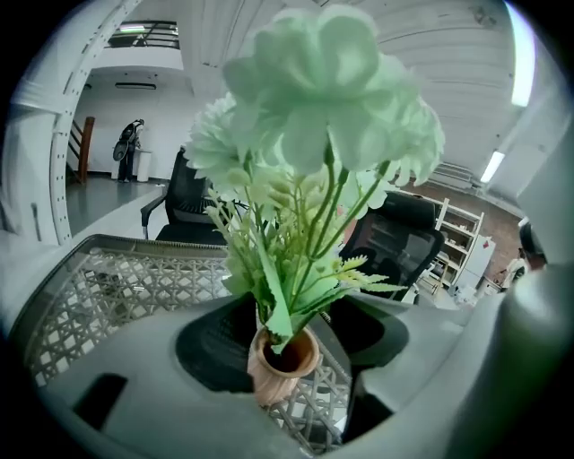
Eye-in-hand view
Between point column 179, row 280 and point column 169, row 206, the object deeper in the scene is point column 169, row 206.
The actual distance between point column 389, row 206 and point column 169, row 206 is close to 1.44 m.
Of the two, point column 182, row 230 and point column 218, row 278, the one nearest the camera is point column 218, row 278.
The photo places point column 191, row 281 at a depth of 0.26 m.
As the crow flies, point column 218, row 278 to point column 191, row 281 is 0.06 m.
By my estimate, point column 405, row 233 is 0.62 m from the camera.
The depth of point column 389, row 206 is 0.73 m.
